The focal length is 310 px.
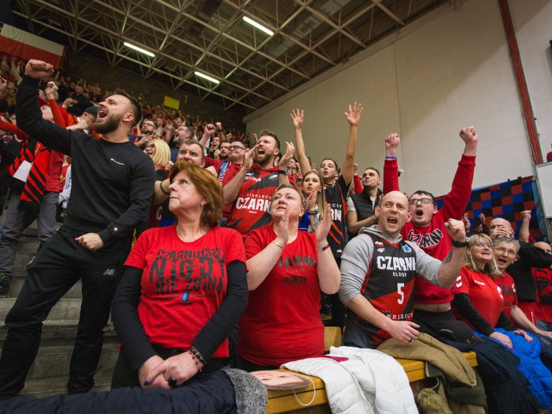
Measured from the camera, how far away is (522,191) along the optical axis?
20.0ft

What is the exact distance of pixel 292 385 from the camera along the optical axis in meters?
1.13

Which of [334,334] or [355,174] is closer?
[334,334]

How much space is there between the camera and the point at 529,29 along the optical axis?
6490mm

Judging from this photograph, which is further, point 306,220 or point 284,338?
point 306,220

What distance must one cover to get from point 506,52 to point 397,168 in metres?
6.27

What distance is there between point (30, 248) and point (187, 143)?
7.22ft

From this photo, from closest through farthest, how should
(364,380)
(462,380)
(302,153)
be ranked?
(364,380) → (462,380) → (302,153)

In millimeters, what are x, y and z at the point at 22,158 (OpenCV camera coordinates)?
(-2469, -473, 2998)

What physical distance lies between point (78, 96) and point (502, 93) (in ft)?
33.6

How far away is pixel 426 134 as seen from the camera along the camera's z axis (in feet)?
26.0

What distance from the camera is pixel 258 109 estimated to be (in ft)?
45.8

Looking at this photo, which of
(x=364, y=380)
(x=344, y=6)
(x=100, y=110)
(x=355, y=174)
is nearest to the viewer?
(x=364, y=380)

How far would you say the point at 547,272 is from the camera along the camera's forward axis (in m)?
3.86

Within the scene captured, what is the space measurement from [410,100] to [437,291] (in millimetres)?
7641

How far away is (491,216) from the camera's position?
641 centimetres

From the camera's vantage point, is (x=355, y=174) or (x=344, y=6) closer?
(x=355, y=174)

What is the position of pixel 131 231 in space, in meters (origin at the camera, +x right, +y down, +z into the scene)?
(-0.81, 0.14, 1.74)

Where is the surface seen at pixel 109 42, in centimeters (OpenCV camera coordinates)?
(-613, -606, 1138)

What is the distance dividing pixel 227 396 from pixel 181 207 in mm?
815

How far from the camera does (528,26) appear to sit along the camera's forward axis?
21.3 feet

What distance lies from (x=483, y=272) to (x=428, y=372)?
1.52 metres

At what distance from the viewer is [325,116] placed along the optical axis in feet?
35.8
